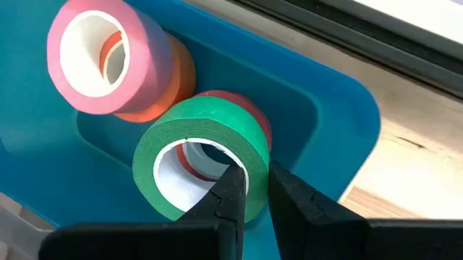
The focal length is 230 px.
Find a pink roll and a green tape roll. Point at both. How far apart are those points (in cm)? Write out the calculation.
Pink roll: at (95, 50), depth ≈ 12.6 cm
Green tape roll: at (203, 119), depth ≈ 9.7 cm
Difference across the image ≈ 7.5 cm
Depth difference = 12.6 − 9.7 = 2.9 cm
Distance = √(difference across the image² + depth difference²) = √(7.5² + 2.9²) = 8.0 cm
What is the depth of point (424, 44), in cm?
11.7
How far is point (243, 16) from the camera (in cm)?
14.6
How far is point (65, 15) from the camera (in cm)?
11.7
